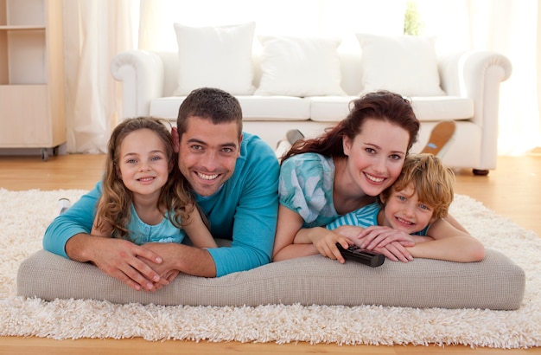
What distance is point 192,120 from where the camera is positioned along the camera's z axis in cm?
174

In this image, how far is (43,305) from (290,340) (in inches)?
27.6

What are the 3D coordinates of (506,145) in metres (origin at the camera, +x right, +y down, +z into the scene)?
(2.11, -0.29, 5.34)

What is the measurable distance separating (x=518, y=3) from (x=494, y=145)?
1.69 meters

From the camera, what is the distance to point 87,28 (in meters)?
5.14

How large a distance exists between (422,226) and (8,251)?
154 cm

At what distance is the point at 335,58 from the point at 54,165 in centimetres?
233

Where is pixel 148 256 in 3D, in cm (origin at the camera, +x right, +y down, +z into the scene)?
(-33, 21, 162)

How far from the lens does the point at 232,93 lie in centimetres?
449

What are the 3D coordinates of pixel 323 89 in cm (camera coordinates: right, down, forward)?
(40, -66, 452)

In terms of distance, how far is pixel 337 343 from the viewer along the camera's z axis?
1.50m

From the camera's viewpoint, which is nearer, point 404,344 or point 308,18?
point 404,344

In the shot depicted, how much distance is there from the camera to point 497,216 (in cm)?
293

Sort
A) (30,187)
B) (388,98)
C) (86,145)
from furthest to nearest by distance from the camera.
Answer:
(86,145) > (30,187) > (388,98)

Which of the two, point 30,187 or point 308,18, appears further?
point 308,18

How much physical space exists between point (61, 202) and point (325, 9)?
133 inches

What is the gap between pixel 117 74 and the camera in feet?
13.9

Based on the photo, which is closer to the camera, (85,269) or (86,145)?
(85,269)

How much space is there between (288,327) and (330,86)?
10.5 feet

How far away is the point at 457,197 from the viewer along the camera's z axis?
11.1ft

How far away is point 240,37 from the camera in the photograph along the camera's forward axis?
4.57 m

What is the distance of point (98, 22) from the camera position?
516 cm

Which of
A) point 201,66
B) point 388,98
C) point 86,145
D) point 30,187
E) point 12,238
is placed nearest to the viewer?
point 388,98
